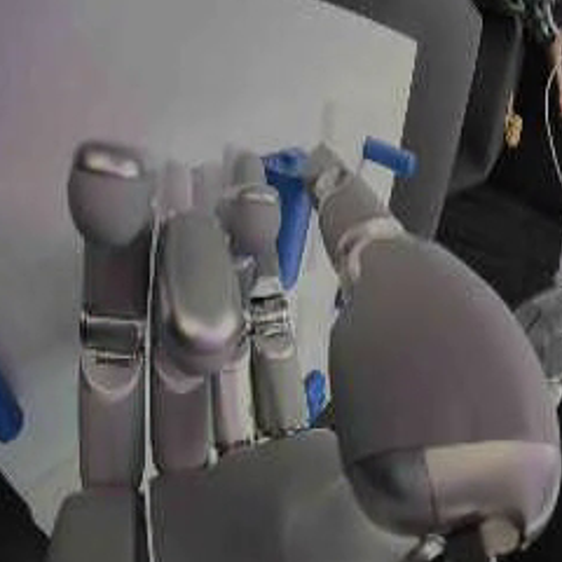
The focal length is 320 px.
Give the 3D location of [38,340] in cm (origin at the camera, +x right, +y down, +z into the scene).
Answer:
(-10.0, 2.1, 10.9)

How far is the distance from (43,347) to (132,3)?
114 mm

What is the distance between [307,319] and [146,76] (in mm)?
216

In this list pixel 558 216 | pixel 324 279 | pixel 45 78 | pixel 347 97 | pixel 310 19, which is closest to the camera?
pixel 45 78

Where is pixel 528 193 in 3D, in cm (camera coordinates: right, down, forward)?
(226.9, -61.8, 228.9)

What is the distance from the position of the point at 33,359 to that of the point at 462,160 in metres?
1.589

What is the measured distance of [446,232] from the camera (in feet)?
5.782

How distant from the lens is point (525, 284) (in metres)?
1.476

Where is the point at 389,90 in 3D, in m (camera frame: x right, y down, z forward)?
(0.100, -0.141, 0.257)

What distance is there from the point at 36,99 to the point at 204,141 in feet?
0.247

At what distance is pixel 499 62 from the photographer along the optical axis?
1.009m

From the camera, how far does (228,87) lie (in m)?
0.136

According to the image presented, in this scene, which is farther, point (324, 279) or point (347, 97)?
point (324, 279)

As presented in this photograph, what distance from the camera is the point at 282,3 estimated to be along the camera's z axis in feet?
0.457

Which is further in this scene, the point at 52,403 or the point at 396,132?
the point at 396,132

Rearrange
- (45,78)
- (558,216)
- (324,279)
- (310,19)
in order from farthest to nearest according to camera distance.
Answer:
(558,216)
(324,279)
(310,19)
(45,78)

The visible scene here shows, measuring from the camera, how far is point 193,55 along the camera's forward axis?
117mm

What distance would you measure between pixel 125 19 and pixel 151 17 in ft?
0.035

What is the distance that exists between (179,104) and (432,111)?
0.393 meters

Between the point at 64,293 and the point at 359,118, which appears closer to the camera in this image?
the point at 64,293

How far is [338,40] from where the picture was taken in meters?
0.183

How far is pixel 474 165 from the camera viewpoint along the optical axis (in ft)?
4.238

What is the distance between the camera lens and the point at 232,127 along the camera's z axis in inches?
5.79
